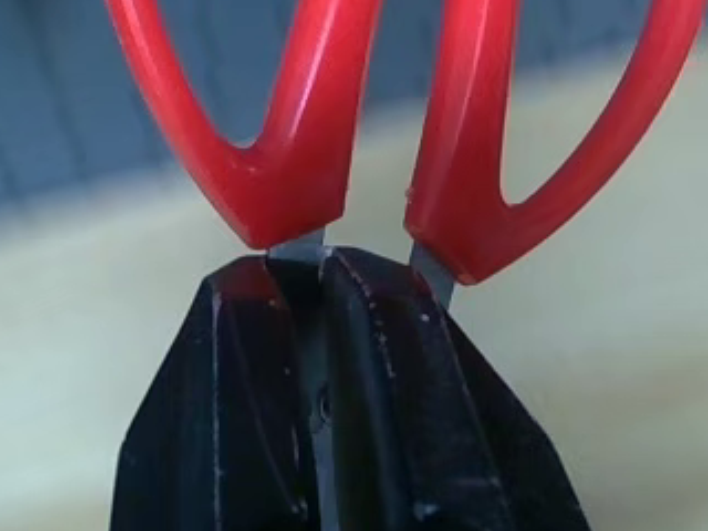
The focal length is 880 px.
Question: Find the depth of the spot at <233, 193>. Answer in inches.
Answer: 3.7

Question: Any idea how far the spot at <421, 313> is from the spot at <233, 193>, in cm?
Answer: 2.4

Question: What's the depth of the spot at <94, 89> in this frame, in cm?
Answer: 26.1

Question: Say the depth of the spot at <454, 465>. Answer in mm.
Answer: 70

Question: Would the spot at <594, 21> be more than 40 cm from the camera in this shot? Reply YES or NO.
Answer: NO.

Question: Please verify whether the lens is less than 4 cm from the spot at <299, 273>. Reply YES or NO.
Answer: NO.

